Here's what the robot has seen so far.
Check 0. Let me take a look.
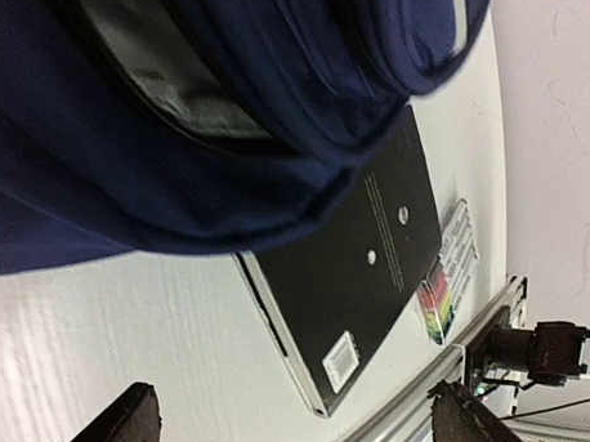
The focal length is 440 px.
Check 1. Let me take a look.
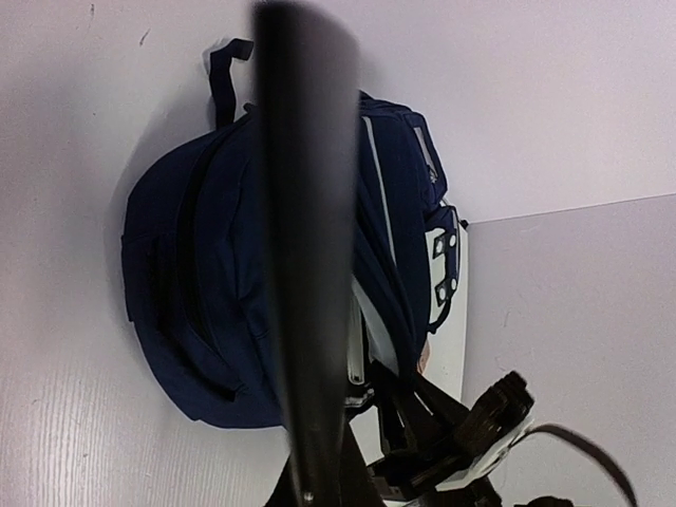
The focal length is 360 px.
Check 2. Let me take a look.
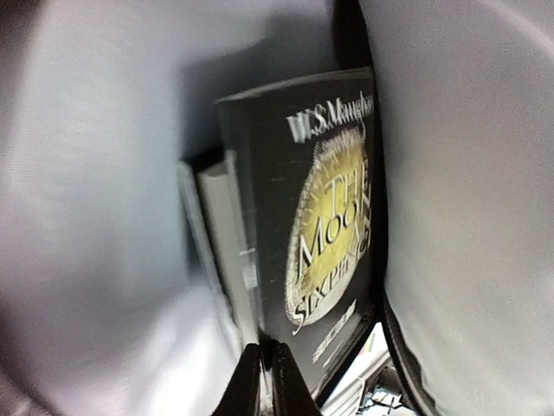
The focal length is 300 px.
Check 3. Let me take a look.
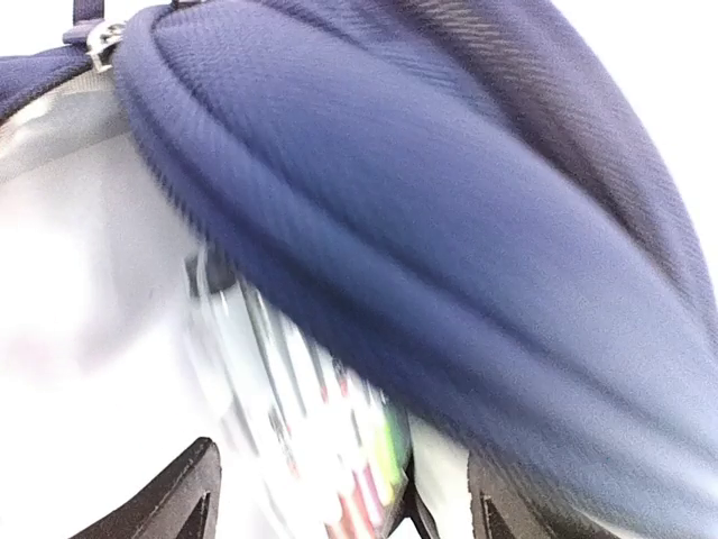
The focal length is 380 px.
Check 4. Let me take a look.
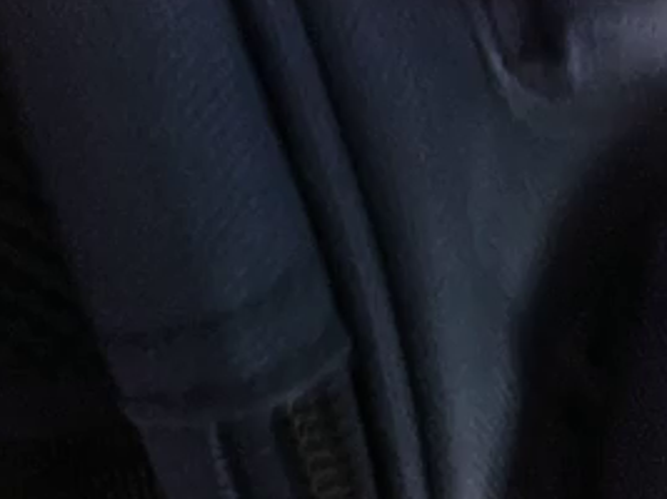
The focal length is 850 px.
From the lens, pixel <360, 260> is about 0.082 metres away.
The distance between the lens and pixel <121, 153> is 0.078 metres.
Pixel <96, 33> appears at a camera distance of 0.076 metres.
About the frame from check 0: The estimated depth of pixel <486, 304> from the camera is 0.614 metres.
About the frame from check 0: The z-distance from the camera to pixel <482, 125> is 0.574 metres.
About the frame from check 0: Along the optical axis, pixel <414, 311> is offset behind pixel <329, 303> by 0.139 metres.
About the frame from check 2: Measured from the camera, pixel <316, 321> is 0.117 metres away.
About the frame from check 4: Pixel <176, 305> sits 0.079 metres from the camera.
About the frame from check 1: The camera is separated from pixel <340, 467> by 0.067 metres.
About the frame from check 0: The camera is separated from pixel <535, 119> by 0.659 metres.
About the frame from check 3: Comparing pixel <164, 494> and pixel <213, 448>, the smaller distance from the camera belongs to pixel <164, 494>.
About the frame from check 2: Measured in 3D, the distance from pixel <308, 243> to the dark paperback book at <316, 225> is 0.007 metres.
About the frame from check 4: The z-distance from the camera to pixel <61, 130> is 0.078 metres.
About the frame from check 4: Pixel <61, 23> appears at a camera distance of 0.077 metres.
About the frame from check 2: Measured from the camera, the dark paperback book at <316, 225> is 0.105 metres away.
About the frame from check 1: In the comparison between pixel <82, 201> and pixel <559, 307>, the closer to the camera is pixel <82, 201>.
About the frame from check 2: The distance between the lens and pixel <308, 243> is 0.103 metres.
